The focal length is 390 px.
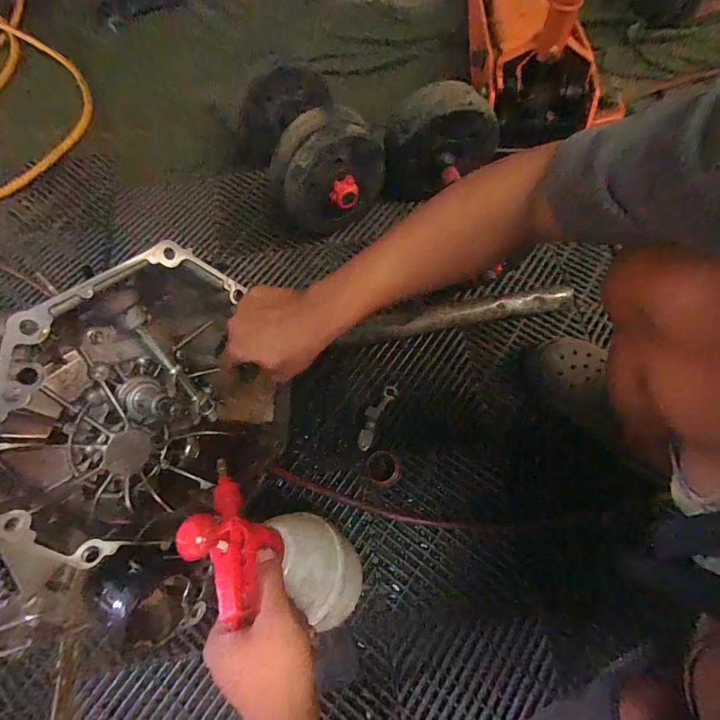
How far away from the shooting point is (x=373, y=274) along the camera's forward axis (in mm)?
351

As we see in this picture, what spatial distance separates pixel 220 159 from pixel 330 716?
1230mm

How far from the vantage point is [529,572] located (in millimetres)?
507

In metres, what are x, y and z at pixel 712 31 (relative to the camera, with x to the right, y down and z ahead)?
(0.759, -0.707, 0.839)

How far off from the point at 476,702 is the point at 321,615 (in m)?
0.255

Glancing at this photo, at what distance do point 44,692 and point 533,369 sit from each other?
785 mm

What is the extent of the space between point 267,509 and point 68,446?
24.8 centimetres

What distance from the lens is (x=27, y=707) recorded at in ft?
1.595

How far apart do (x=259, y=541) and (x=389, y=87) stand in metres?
1.043

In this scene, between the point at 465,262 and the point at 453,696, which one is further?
the point at 453,696

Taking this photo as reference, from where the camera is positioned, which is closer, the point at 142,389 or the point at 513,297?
the point at 142,389

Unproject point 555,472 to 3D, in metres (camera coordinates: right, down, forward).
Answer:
(0.274, 0.158, 0.544)

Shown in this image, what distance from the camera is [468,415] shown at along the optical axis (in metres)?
0.598

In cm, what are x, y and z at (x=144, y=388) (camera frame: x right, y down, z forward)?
(-26.2, 3.5, 47.3)

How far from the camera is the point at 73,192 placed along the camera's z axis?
2.462 feet

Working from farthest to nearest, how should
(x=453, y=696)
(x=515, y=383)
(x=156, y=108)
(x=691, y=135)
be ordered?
(x=156, y=108), (x=515, y=383), (x=453, y=696), (x=691, y=135)

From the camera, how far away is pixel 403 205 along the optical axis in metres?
0.700

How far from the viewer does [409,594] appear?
518 mm

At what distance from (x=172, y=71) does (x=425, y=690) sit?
143.5 centimetres

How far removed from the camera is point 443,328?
0.629 metres

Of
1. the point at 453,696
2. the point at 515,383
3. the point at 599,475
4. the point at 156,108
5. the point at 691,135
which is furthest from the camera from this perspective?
the point at 156,108

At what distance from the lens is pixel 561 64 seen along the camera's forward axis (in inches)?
24.47
